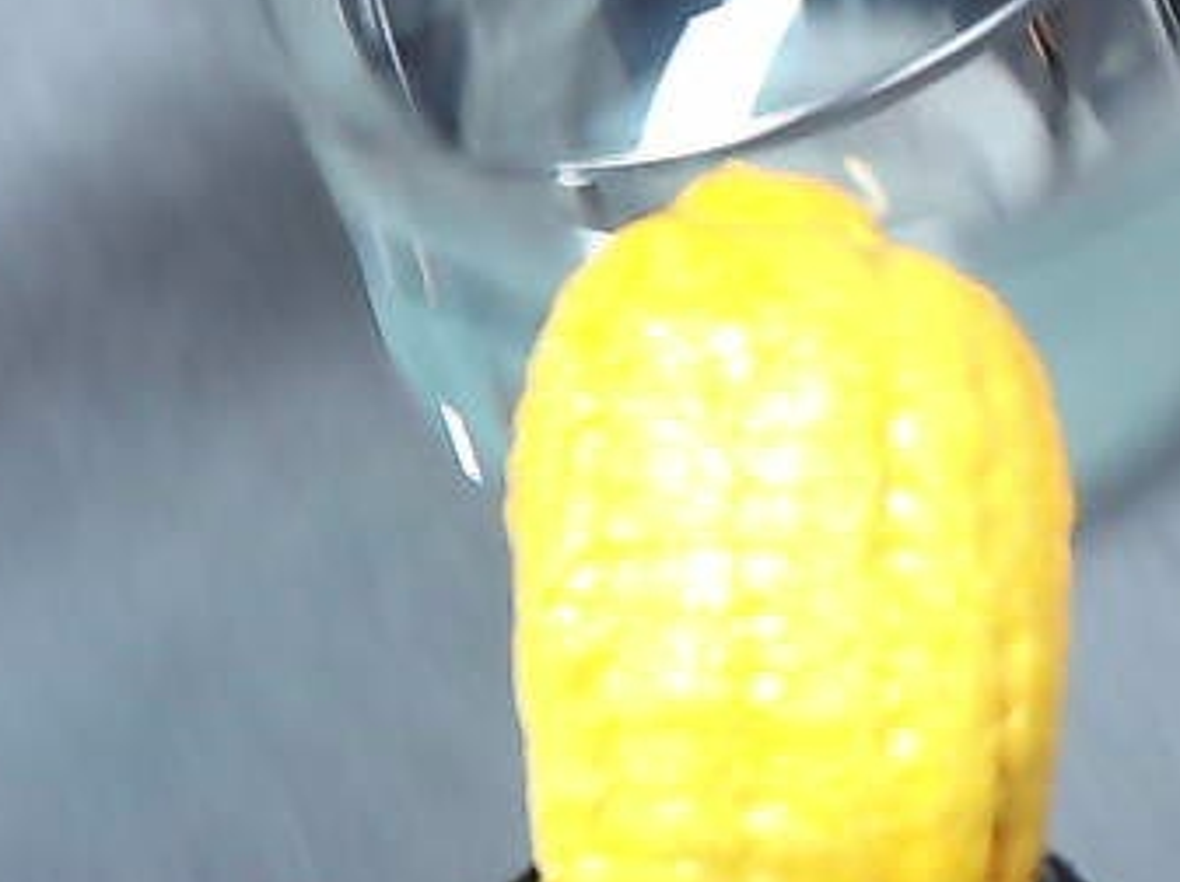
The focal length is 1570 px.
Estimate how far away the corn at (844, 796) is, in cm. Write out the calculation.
Real span ≈ 3.6 cm
Endpoints: (530, 796), (1048, 796)
Span in pixels = 1048 - 530 = 518 px
Distance from the camera = focal length * real span / span in pixels = 1570 * 3.6 / 518 = 10.9 cm
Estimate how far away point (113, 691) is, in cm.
42.0
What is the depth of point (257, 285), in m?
0.47
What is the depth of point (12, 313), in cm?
47.5
